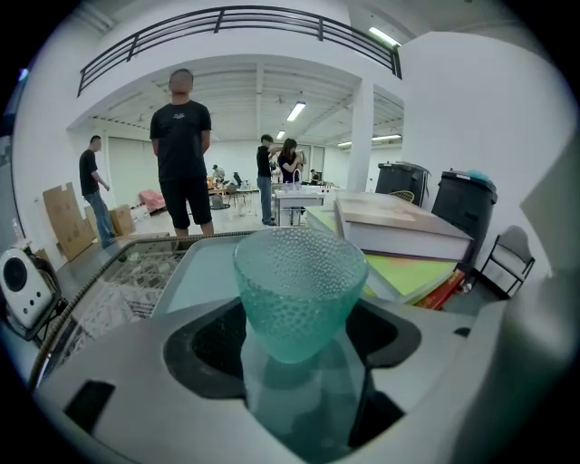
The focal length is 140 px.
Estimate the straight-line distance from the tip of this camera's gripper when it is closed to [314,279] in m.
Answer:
0.022

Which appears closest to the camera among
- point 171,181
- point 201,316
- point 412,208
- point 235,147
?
point 201,316

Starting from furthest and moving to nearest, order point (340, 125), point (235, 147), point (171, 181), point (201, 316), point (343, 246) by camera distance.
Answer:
point (235, 147) > point (340, 125) > point (171, 181) > point (343, 246) > point (201, 316)

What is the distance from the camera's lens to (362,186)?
1.967 m

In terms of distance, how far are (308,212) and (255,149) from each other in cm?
575.5

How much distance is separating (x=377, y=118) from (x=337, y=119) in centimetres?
115.1

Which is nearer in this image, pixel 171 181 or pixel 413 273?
pixel 413 273

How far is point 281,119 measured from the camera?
339.8 cm

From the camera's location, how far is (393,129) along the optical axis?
3.018m

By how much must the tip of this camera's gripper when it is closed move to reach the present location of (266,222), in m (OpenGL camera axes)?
(-0.503, 0.245, -2.574)

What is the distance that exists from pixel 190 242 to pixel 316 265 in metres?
0.328

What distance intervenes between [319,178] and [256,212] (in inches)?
124.63

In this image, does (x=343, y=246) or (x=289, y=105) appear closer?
(x=343, y=246)

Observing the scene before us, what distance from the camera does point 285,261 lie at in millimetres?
99

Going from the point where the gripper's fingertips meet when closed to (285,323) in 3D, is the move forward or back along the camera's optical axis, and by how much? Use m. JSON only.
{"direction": "back", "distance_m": 0.058}

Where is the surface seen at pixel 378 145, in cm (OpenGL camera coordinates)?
(312.2, 313.8, -397.6)

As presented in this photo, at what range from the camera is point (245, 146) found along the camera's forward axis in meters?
4.678

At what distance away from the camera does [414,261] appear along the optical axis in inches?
4.22

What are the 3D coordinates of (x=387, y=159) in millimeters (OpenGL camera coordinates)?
(3272, 2510, -3806)

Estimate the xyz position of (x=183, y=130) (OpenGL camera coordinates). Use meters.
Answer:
(-0.739, 0.693, -0.660)

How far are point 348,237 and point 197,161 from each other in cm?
113.7

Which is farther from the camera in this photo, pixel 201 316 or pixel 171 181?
pixel 171 181

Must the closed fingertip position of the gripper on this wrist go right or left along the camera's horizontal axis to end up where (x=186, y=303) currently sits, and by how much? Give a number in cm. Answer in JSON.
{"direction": "left", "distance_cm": 13.9}

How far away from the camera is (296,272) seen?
0.100 meters

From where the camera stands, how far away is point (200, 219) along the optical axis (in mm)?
987

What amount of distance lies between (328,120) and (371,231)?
4.725 m

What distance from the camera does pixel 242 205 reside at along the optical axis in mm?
3971
